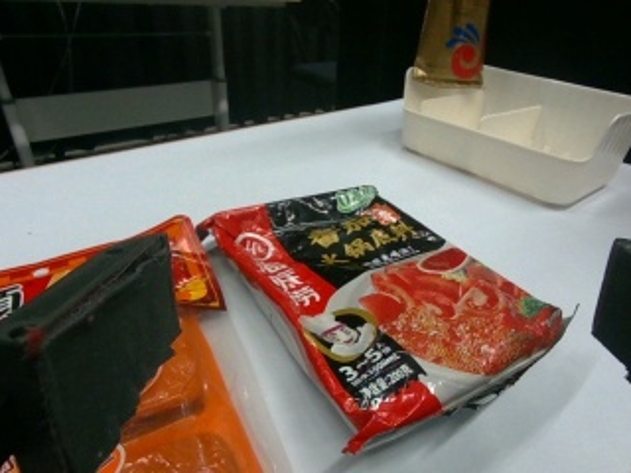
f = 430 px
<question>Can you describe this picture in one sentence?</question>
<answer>Seen between two dark gripper jaws, a red and black food packet lies on a white table beside red and orange packages, with a gold package and a cream divided container farther back.</answer>
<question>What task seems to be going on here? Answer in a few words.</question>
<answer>Picking up packaged food</answer>
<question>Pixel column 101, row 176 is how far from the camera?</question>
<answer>42.0cm</answer>
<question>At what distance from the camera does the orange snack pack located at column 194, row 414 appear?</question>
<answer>18.4cm</answer>
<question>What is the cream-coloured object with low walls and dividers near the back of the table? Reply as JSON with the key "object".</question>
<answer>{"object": "divided storage container"}</answer>
